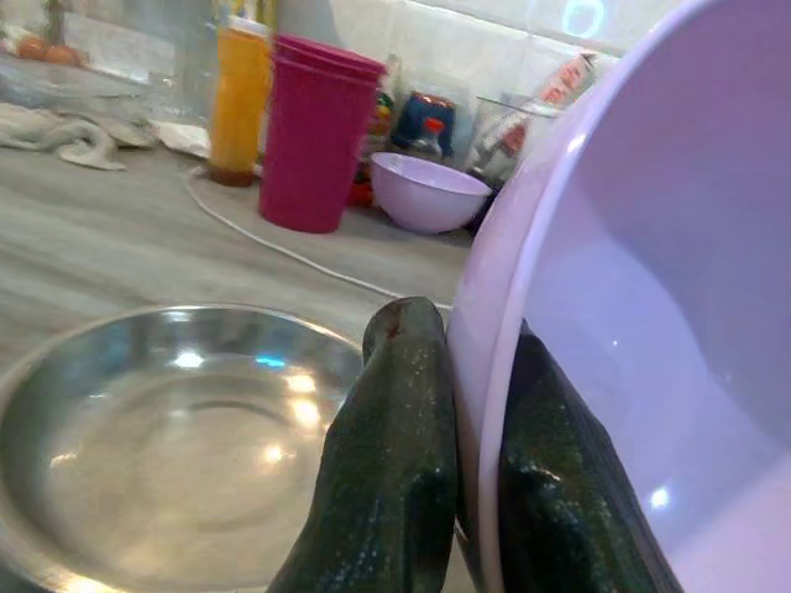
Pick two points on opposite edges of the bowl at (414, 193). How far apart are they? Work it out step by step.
Actual size: about 12.4 cm
Edge pixels: (372, 181), (476, 212)
Apparent size = sqrt((476 - 372)^2 + (212 - 181)^2) = 109 px
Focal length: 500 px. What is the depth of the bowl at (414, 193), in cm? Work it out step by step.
Distance = focal length * actual size / apparent size = 500 * 12.4 / 109 = 56.9 cm
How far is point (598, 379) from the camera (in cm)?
12.8
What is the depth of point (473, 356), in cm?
6.6
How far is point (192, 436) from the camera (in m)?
0.22
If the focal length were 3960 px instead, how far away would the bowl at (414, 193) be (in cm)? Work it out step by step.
Distance = focal length * actual size / apparent size = 3960 * 12.4 / 109 = 450.5 cm
